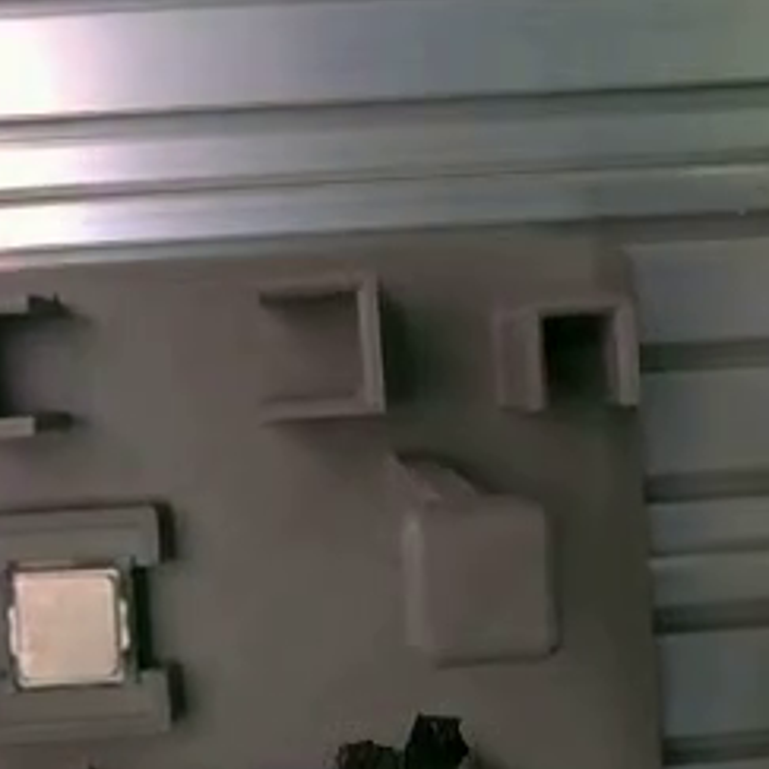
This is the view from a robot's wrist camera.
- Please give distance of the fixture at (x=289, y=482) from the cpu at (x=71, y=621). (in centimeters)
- Approx. 7.5 cm
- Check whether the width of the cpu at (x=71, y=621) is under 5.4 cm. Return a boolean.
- True
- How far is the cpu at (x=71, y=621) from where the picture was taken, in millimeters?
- Approx. 360 mm
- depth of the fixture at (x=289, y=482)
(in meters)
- Approx. 0.375 m
